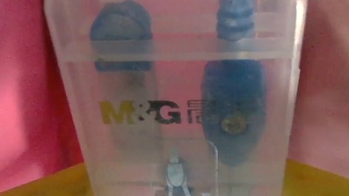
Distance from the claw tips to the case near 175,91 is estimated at 4 centimetres.
